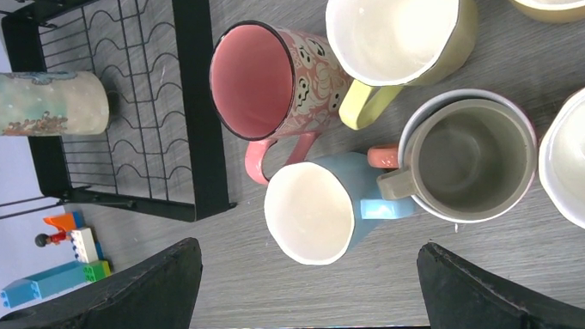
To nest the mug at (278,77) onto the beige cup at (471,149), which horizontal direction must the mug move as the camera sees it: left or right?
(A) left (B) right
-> B
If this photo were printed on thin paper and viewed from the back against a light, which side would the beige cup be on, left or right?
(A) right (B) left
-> B
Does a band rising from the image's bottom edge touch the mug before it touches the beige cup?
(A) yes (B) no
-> B
